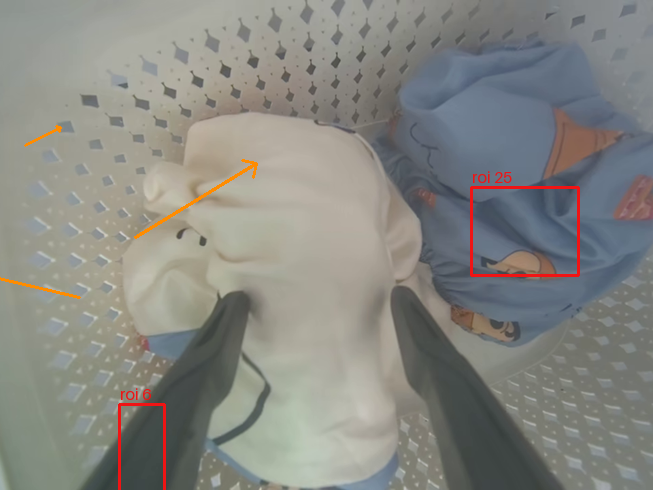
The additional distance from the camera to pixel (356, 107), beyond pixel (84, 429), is seven centimetres.
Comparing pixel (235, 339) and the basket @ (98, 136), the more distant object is the basket @ (98, 136).
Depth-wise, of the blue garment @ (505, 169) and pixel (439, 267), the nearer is the blue garment @ (505, 169).
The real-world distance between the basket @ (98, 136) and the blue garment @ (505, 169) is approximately sixteen centimetres.
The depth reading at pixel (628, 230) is thirteen centimetres.
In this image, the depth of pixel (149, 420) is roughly six centimetres.
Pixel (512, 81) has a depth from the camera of thirteen centimetres.
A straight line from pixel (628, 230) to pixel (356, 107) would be thirteen centimetres long.
